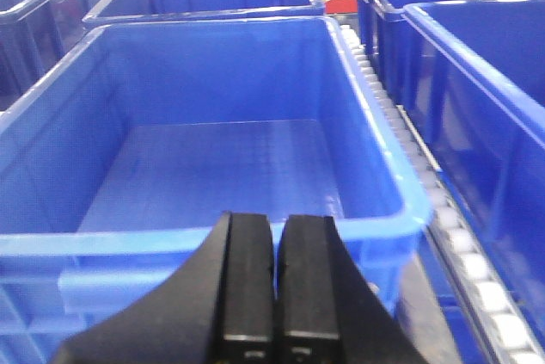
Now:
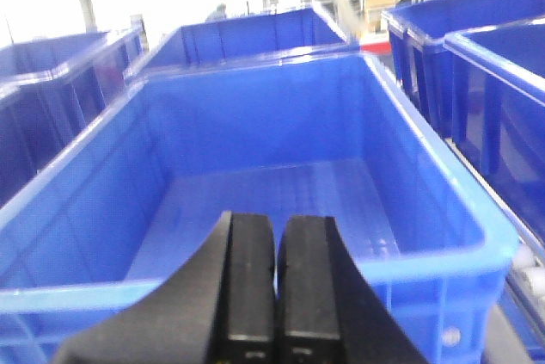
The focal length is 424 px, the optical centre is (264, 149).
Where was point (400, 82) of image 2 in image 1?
[362, 45]
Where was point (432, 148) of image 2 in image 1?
[374, 121]
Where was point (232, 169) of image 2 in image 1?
[192, 121]
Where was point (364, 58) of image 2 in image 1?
[326, 23]
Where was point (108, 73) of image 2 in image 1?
[66, 10]
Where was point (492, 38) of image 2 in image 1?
[447, 12]
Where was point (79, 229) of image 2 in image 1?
[37, 175]
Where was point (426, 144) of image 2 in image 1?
[370, 116]
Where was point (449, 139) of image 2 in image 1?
[400, 106]
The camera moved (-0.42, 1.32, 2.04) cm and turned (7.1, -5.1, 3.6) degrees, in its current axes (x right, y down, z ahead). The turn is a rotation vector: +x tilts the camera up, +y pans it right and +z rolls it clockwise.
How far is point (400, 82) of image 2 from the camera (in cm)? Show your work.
Same point in image 1: (362, 45)
Lens distortion: small
Without the rotation = (362, 45) rotated by (-7.1, 5.1, -3.6) degrees = (395, 90)
Disparity in y = 90 - 82 = 8 px, too small to triangulate
Depth: about 90.4 cm
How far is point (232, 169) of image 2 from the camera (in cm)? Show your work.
Same point in image 1: (192, 121)
Lens distortion: small
Without the rotation = (192, 121) rotated by (-7.1, 5.1, -3.6) degrees = (230, 177)
Disparity in y = 177 - 169 = 8 px, too small to triangulate
Depth: about 63.2 cm
